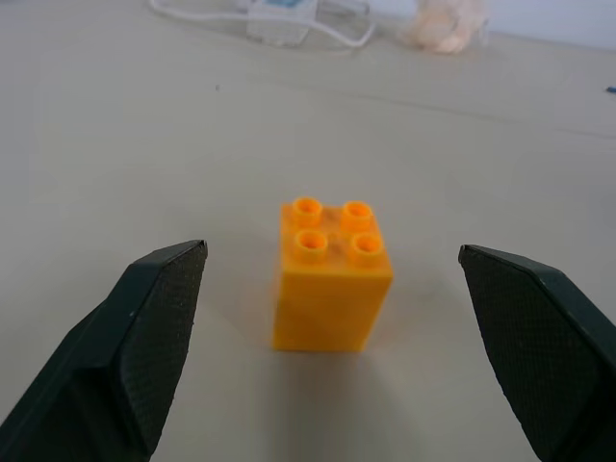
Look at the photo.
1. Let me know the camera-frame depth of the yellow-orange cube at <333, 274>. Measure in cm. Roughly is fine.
10
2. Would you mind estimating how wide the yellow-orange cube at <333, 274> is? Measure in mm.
31
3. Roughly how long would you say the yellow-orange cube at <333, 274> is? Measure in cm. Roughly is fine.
5
